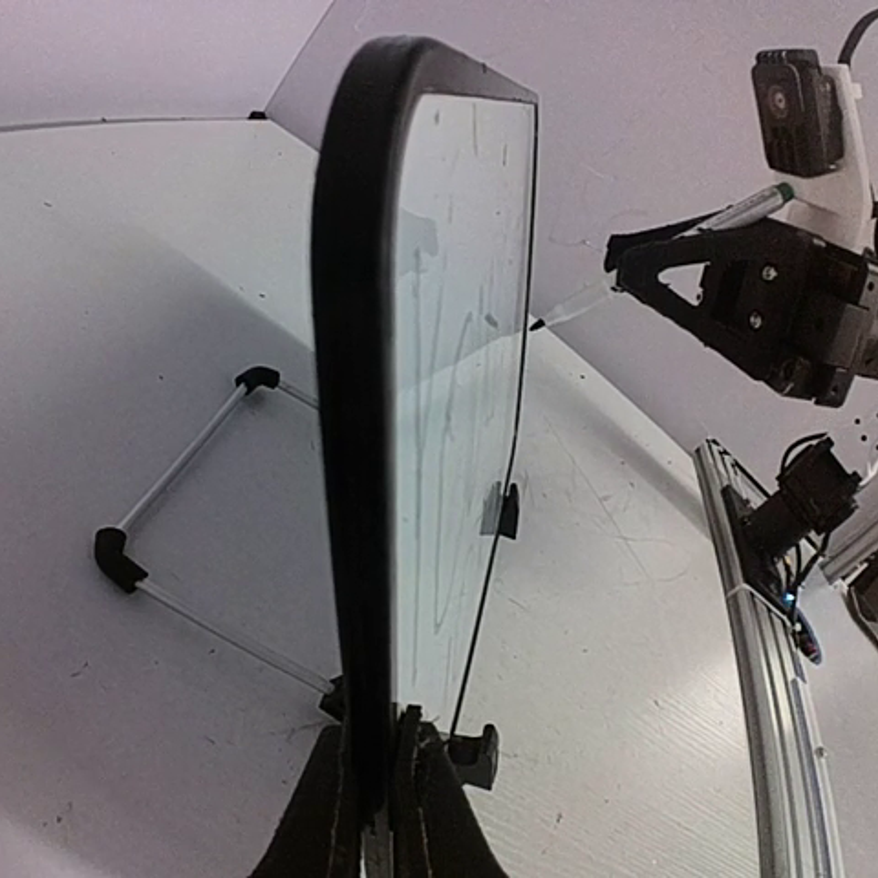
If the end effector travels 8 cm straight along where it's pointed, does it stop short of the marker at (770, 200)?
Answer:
yes
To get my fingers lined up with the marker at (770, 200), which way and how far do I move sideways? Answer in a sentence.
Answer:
My estimate is 16.5 cm right.
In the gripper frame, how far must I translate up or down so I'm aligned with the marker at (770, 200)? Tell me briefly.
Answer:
Should be 8.1 cm up.
